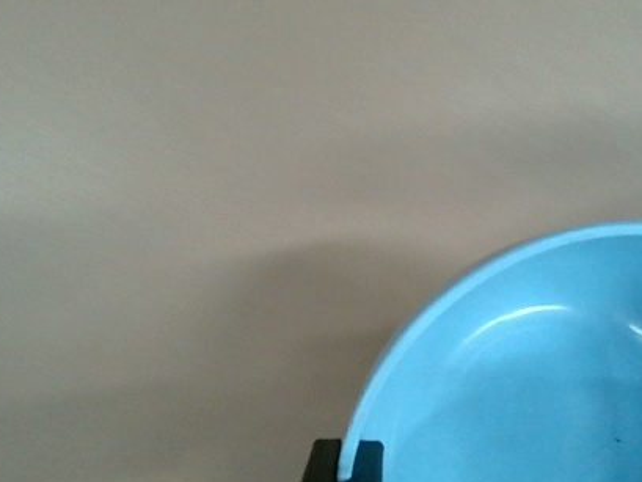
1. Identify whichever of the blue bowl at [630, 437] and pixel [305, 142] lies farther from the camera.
Farther: pixel [305, 142]
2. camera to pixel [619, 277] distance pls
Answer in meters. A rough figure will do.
Maybe 0.17 meters.
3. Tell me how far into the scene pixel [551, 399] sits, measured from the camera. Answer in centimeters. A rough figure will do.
Pixel [551, 399] sits about 18 centimeters away.
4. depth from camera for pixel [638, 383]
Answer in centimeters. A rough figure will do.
Its depth is about 18 centimeters.
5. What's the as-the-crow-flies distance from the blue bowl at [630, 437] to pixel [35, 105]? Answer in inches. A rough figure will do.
Roughly 9 inches in a straight line.
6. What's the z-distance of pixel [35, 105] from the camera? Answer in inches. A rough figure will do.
It's 9 inches away.
